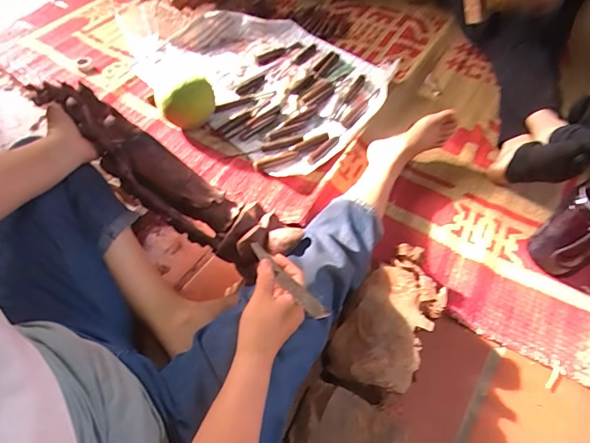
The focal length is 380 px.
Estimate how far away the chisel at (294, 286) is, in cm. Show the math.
Edges: (250, 244), (323, 318)
Physical size ≈ 13.1 cm
Size in pixels = √((323 − 250)² + (318 − 244)²) = 104 px
Distance = focal length × physical size ÷ size in pixels = 380 × 13.1 ÷ 104 = 47.9 cm
